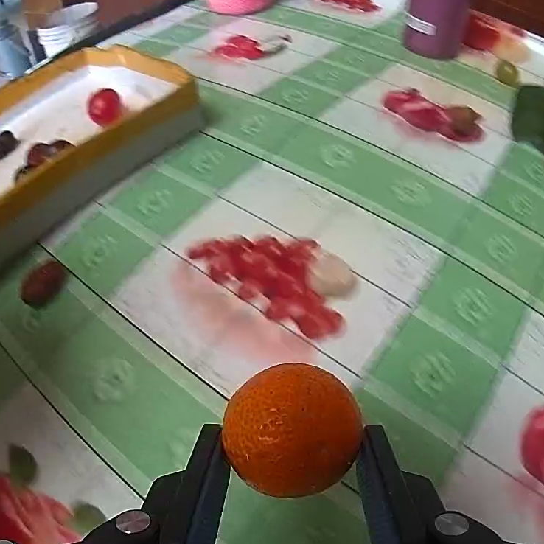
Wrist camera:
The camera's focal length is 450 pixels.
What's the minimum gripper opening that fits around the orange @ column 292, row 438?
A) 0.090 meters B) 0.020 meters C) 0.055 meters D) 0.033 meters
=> D) 0.033 meters
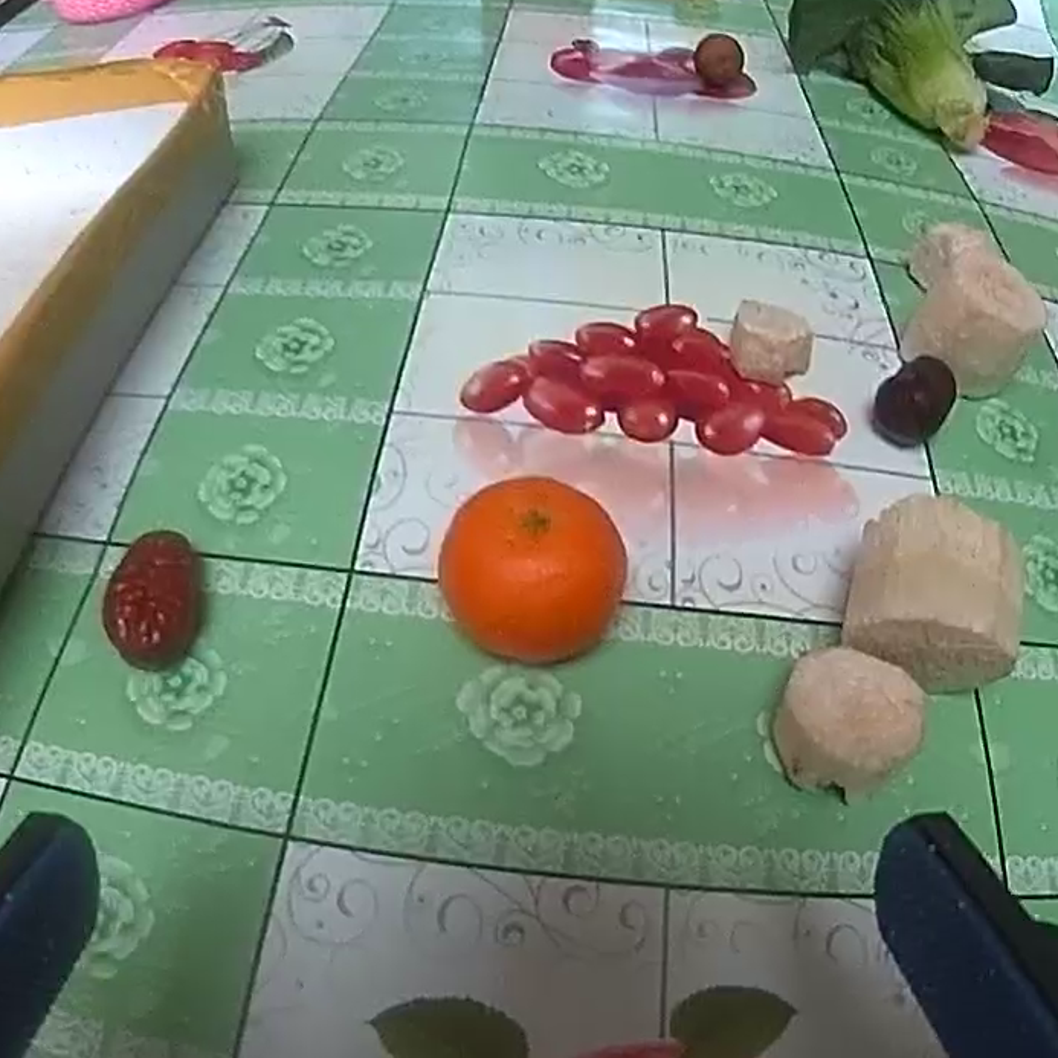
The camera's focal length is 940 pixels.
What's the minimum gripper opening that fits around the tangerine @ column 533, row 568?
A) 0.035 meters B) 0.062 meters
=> A) 0.035 meters
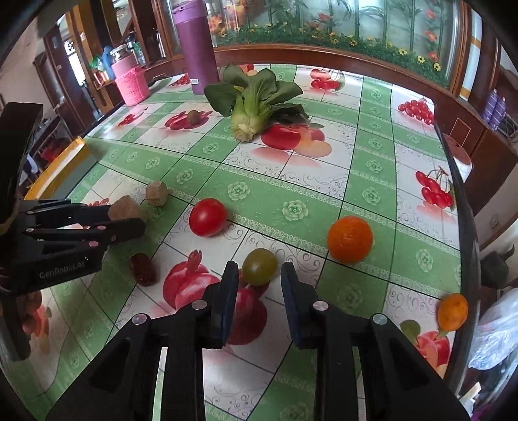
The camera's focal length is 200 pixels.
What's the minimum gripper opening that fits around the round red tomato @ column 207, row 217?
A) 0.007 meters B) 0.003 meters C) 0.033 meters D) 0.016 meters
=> C) 0.033 meters
